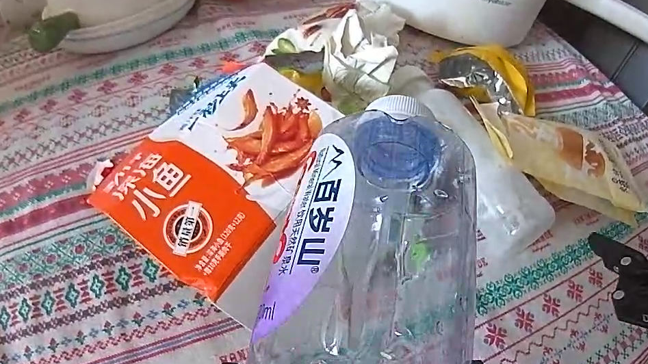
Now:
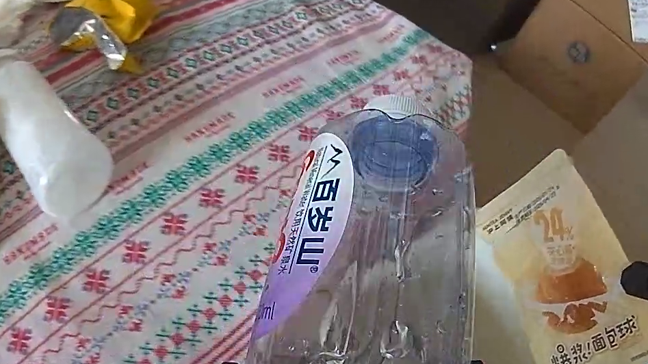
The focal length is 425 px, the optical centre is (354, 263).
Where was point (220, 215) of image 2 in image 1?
[601, 292]
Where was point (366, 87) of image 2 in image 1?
out of view
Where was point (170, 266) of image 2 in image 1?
[573, 323]
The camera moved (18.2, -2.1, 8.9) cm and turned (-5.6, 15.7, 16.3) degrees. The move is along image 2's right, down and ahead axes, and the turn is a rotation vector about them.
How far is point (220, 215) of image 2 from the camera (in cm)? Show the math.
Match in image 1: (601, 292)
Lens distortion: too large to triangulate
Depth ~ 24.3 cm
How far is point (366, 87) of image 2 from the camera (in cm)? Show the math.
Match in image 1: out of view, so can't triangulate
Depth ~ 32.9 cm
